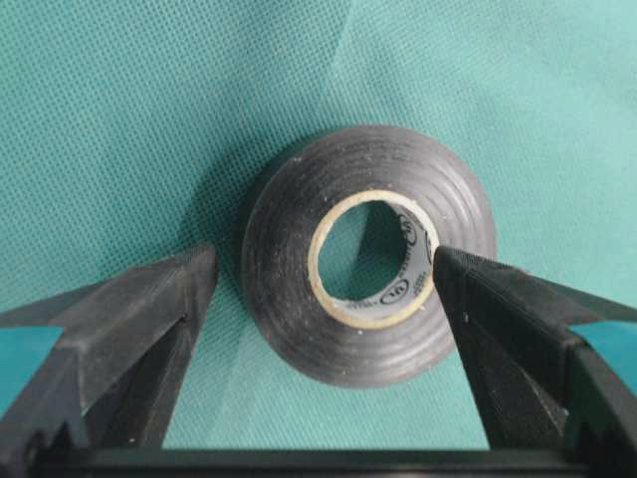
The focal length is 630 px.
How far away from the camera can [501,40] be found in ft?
0.592

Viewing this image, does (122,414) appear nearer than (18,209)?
Yes

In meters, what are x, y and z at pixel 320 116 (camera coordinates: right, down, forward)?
(0.003, -0.032, 0.171)

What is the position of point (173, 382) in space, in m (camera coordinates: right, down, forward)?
(-0.029, 0.032, 0.137)

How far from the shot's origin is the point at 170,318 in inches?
5.20

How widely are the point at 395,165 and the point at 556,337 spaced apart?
0.070 meters

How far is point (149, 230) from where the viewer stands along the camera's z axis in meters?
0.165

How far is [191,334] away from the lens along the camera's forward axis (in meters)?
0.148

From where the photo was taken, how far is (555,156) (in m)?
0.191

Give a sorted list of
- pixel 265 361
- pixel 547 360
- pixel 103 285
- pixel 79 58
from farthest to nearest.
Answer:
pixel 265 361 > pixel 79 58 > pixel 103 285 > pixel 547 360

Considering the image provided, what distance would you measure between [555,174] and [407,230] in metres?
0.053

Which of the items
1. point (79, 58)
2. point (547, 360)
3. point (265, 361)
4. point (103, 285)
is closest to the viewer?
point (547, 360)

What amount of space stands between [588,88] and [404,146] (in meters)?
0.072

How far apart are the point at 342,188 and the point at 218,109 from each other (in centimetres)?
3.9

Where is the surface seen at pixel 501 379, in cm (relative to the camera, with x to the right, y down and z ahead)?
(4.0, 3.0, 13.1)

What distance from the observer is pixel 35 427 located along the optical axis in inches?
3.32

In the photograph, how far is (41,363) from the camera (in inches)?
3.60

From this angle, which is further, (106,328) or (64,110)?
(64,110)

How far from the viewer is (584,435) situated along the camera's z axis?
9.0cm

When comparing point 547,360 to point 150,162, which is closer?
point 547,360

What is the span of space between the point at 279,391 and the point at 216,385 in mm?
18

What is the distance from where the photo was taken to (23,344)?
95mm
